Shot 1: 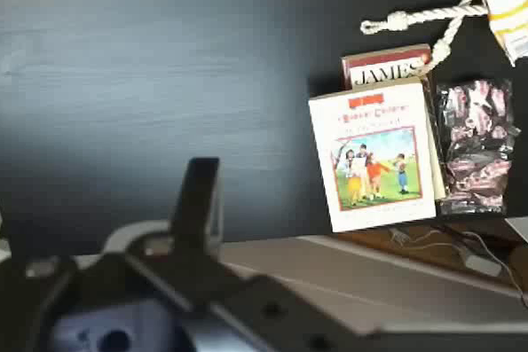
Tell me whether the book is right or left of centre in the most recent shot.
right
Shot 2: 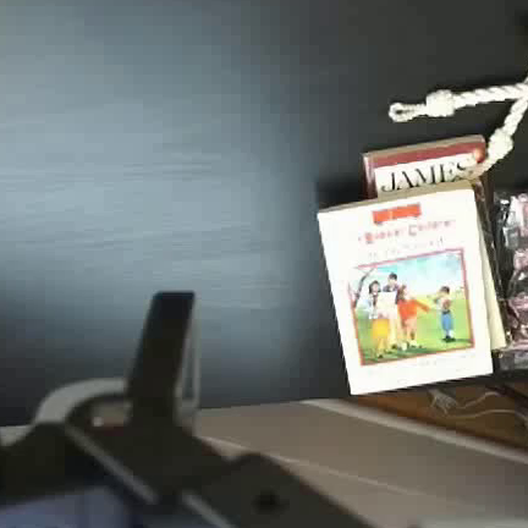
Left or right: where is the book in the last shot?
right
